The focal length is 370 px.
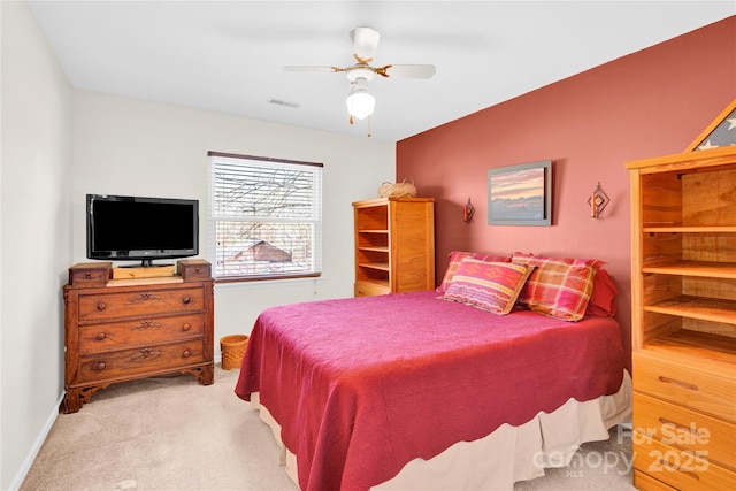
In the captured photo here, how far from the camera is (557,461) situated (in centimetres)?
202

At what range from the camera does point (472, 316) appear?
7.97 ft

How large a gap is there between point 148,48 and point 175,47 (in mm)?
186

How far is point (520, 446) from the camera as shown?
188cm

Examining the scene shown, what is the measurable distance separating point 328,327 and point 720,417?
74.7 inches

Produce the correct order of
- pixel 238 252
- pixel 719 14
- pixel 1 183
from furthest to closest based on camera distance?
pixel 238 252 > pixel 719 14 > pixel 1 183

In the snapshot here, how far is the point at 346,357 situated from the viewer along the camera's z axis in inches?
67.2

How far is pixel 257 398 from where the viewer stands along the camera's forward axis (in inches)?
103

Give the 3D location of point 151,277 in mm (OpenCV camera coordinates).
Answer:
(-1836, 273, 3162)

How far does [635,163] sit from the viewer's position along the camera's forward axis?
1.93 metres

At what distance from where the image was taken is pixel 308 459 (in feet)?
5.36

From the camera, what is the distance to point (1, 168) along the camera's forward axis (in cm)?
169

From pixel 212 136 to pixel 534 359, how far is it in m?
3.44

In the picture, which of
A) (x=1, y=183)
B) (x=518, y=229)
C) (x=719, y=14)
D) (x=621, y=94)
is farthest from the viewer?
(x=518, y=229)

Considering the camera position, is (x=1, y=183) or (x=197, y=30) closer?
(x=1, y=183)

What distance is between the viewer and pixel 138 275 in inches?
122

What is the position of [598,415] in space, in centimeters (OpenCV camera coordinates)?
(136, 100, 220)

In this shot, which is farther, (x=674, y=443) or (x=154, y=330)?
(x=154, y=330)

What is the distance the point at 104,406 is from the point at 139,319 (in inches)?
25.9

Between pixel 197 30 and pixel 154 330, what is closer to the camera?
pixel 197 30

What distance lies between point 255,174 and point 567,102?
3.00 meters

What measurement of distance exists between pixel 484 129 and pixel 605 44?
129 centimetres

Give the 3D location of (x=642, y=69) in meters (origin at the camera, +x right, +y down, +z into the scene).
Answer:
(1.80, -1.16, 2.46)
